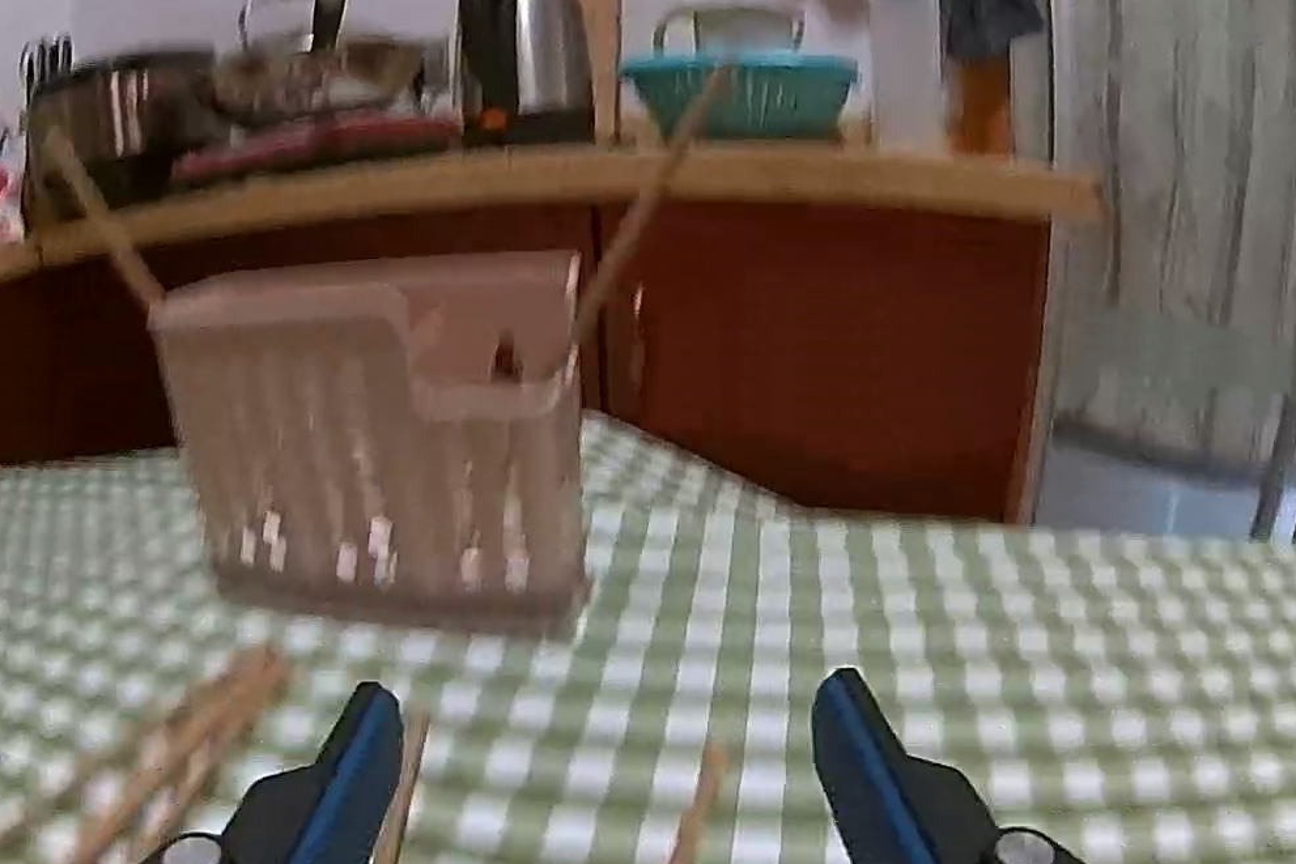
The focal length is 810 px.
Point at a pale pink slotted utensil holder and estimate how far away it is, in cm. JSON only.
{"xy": [383, 445], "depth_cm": 29.6}
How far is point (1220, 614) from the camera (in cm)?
30.2
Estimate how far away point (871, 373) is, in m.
0.625
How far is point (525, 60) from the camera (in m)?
0.730
